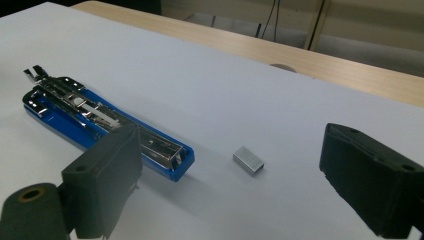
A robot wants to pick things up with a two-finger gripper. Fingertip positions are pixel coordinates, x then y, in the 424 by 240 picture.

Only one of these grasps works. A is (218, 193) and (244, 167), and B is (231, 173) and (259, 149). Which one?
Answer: B

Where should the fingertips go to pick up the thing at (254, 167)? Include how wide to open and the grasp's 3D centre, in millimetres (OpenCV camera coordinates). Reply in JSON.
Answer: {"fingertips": [[233, 174], [261, 150]], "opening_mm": 35, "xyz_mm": [31, 35, 183]}

